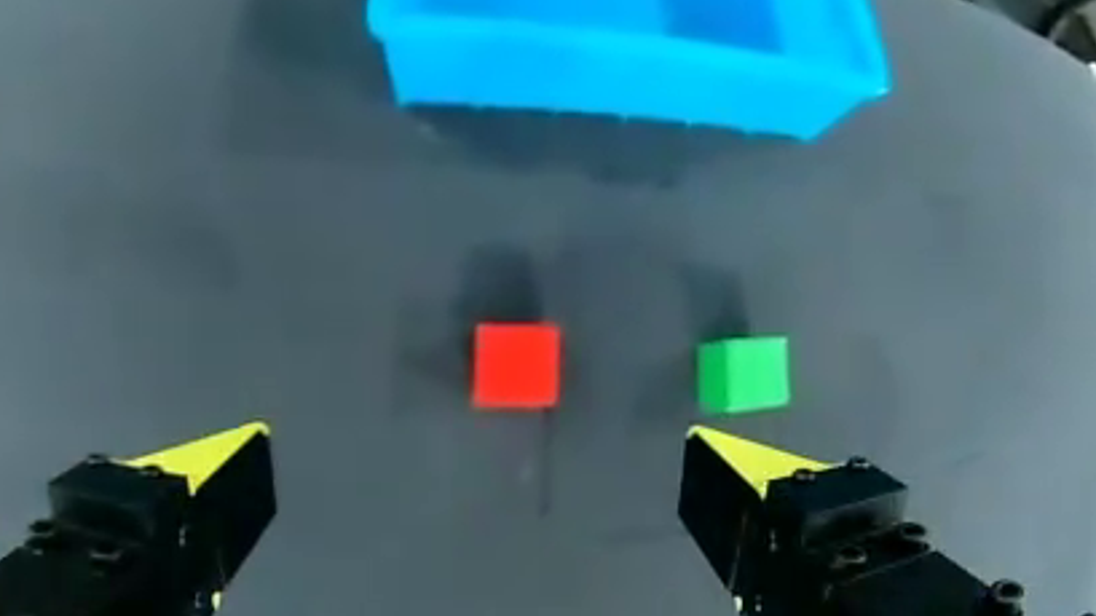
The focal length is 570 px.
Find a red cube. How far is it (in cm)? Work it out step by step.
Location: (518, 362)
Opposite edges: (472, 366), (561, 366)
Apparent size = 561 - 472 = 89 px
Real size ≈ 3.3 cm
Distance from the camera = focal length · real size / apparent size = 570 · 3.3 / 89 = 21.1 cm
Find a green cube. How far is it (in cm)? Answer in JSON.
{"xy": [746, 373], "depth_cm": 20.7}
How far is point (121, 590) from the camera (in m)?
0.049
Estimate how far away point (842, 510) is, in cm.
5.1
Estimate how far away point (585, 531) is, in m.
0.215
